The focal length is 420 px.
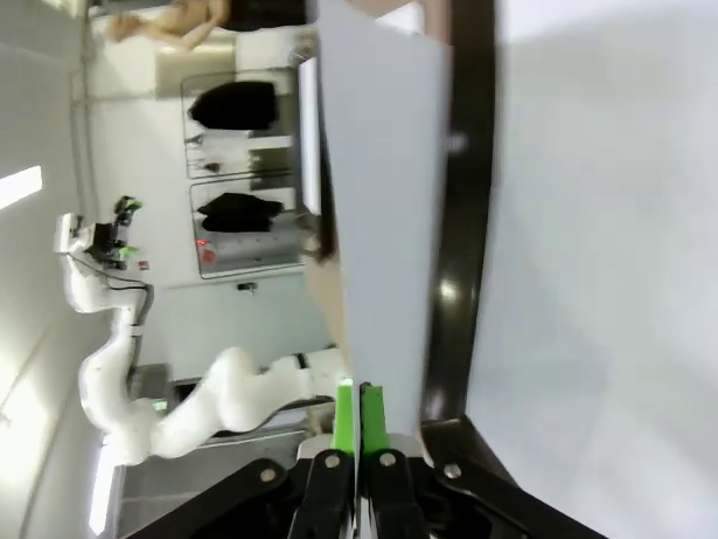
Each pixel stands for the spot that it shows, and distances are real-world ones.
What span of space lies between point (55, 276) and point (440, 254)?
376.8cm

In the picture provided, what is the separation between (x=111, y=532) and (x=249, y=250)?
3320mm

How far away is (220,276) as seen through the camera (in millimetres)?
4696

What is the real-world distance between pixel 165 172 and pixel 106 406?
3.807m

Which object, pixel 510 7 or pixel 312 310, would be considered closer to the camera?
pixel 510 7

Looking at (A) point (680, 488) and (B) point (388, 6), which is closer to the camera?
(A) point (680, 488)

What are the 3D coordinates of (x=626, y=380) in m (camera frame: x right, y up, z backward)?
(0.115, -0.047, -0.151)

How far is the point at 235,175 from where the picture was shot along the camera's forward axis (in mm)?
4311

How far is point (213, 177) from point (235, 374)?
3.738 metres

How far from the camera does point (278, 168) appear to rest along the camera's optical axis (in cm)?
443.2

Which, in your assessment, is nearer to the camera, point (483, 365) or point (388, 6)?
point (483, 365)

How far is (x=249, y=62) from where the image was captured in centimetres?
390.9

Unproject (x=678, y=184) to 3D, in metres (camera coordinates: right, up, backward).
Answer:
(0.114, 0.031, -0.117)

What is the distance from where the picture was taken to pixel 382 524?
0.077 metres

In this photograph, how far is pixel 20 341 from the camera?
7.276 feet

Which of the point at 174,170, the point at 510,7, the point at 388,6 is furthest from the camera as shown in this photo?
the point at 174,170

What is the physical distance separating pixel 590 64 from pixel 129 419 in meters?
1.127

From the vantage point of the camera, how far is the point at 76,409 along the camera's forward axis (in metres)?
2.832

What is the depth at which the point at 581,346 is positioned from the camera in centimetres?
17.9

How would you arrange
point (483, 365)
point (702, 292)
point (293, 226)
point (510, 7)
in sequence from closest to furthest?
point (702, 292) < point (510, 7) < point (483, 365) < point (293, 226)

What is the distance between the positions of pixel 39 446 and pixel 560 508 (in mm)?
3097

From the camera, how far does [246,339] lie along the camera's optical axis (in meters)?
5.031

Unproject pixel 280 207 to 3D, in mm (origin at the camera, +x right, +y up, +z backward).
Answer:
(-817, 650, -4334)
